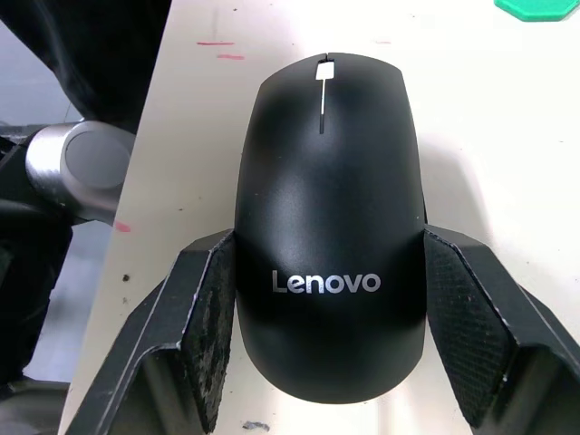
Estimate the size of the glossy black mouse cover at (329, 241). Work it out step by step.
Actual size ≈ 10.0 cm
Edge pixels: (328, 54), (331, 402)
Size in pixels = √((331 − 328)² + (402 − 54)²) = 348 px
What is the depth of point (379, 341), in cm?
8.3
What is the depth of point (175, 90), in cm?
18.5
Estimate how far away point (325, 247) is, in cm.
8.4
